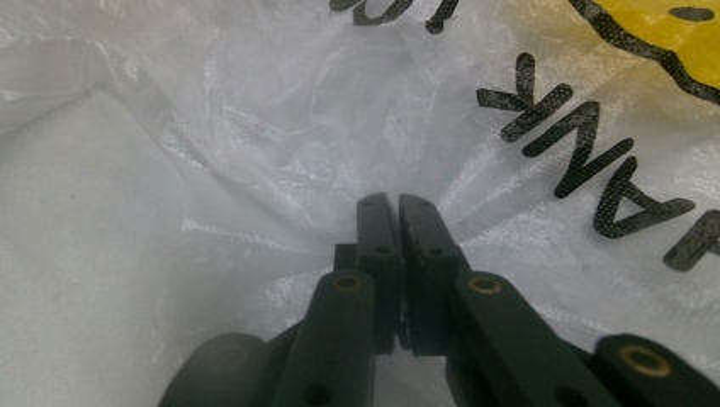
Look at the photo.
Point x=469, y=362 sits 0.06 meters from the camera.
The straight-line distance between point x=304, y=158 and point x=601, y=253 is 0.08 meters.
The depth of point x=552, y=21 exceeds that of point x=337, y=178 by 0.02 meters.
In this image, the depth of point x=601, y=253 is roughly 0.09 meters.
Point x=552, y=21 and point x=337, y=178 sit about 0.10 meters from each other.
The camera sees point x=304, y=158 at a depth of 0.11 meters.
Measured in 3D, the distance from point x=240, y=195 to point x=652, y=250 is 0.11 meters.
